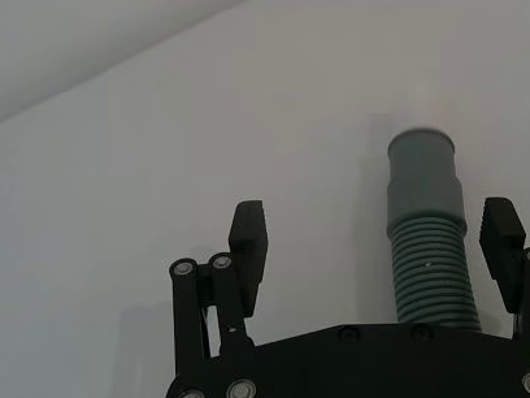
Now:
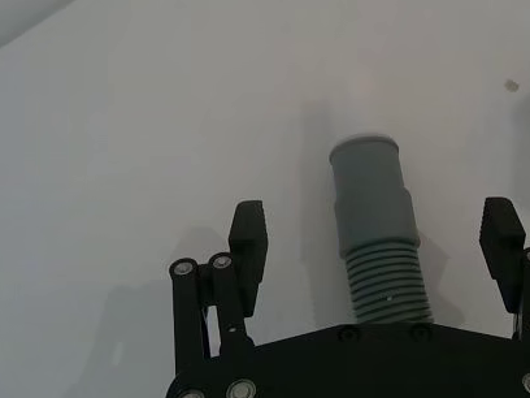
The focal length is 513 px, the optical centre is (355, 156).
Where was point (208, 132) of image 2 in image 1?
[283, 127]
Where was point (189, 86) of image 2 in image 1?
[271, 92]
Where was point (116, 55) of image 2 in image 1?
[215, 66]
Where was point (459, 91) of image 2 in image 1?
[517, 110]
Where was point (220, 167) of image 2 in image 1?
[290, 155]
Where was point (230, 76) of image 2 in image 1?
[307, 86]
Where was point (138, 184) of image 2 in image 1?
[219, 163]
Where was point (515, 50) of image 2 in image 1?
out of view
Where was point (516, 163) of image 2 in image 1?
out of view
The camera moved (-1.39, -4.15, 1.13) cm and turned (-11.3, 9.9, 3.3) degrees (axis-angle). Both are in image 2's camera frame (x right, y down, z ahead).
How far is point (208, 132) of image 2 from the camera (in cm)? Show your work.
In image 1: (283, 127)
Lens distortion: small
With the camera's turn undone = (283, 127) rotated by (11.3, -9.9, -3.3) degrees = (181, 27)
Shift in y = 27 - 132 = -105 px
Pixels from centre = 27 - 156 = -129 px
Depth = (focal length × move down - pixels from centre × move ahead) / shift = (513 × (-4.15) - (-129) × 1.13) / (-105) = (-2128.95 - (-145.77)) / (-105) = -1983.18 / (-105) = 18.9 cm
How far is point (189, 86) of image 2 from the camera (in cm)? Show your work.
In image 1: (271, 92)
Lens distortion: small
With the camera's turn undone = (271, 92) rotated by (11.3, -9.9, -3.3) degrees = (163, -12)
Shift in y = -12 - 86 = -98 px
Pixels from centre = -12 - 156 = -168 px
Depth = (focal length × move down - pixels from centre × move ahead) / shift = (513 × (-4.15) - (-168) × 1.13) / (-98) = (-2128.95 - (-189.84)) / (-98) = -1939.11 / (-98) = 19.8 cm
